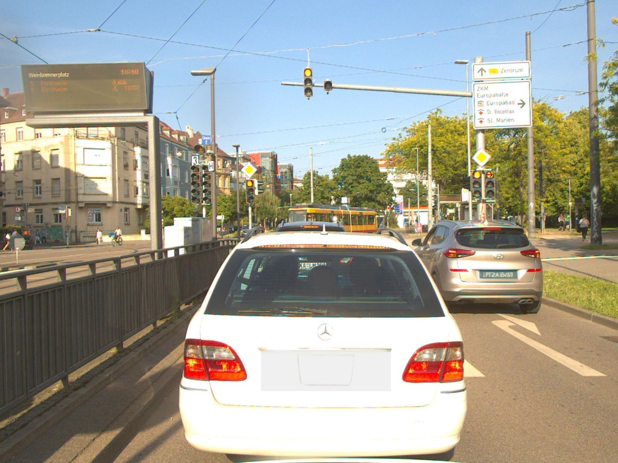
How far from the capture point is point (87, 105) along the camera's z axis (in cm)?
853

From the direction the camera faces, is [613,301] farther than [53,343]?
Yes

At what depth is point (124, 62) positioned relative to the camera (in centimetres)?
830

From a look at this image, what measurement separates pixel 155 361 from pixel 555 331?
590cm

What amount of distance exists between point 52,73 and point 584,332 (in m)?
8.23

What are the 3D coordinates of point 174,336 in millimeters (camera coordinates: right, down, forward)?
(-1717, 1276, 8015)

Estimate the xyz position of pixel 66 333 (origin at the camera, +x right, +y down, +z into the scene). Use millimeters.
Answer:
(-1940, 781, 5052)

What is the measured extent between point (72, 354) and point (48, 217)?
76.4 meters

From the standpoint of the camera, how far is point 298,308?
11.1ft

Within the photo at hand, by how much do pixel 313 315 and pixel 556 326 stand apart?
7.49 meters

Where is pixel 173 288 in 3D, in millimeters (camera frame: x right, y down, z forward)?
(-1930, 776, 8929)

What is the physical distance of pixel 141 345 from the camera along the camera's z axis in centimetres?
691

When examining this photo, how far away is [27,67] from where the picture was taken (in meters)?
8.43

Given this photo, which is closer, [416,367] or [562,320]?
[416,367]

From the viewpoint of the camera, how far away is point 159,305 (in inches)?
319

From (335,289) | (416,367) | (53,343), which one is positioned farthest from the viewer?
(53,343)

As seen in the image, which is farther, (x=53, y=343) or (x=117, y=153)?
(x=117, y=153)

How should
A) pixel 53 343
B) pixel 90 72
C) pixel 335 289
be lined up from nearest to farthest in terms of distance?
1. pixel 335 289
2. pixel 53 343
3. pixel 90 72

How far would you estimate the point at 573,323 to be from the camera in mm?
9970

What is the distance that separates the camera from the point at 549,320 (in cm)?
1030

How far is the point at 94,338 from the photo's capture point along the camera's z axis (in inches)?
225

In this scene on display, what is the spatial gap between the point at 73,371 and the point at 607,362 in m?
5.73

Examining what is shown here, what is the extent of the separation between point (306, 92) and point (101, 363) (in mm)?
14088
